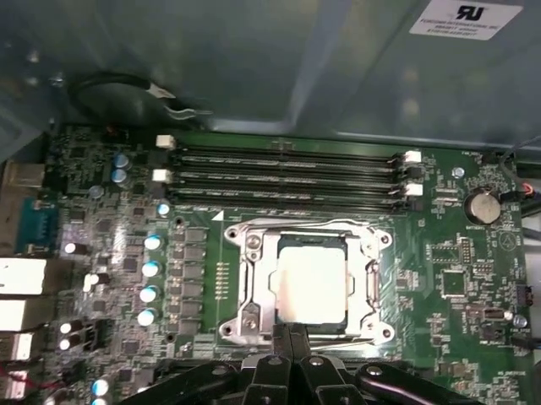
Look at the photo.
Given the spot at [199, 82] and the spot at [386, 256], return the one closer to the camera.
Of the spot at [199, 82] and the spot at [386, 256], the one in front from the camera's view is the spot at [199, 82].
What depth would a depth sensor at the camera report for the cpu at [310, 288]? Roughly is fine.
The range from the camera to the cpu at [310, 288] is 19 centimeters.
Between the spot at [192, 76] and the cpu at [310, 288], how far is it? Roughly is fine.
A straight line from the cpu at [310, 288] to the spot at [192, 76] would be 13 centimeters long.
At what distance from the camera does the spot at [150, 24] appear? Roughly is fine.
In camera coordinates, the spot at [150, 24] has a depth of 12 centimeters.
What's the distance from my viewpoint to the spot at [14, 287]? Roughly is fine.
Looking through the camera, the spot at [14, 287] is about 16 centimeters away.
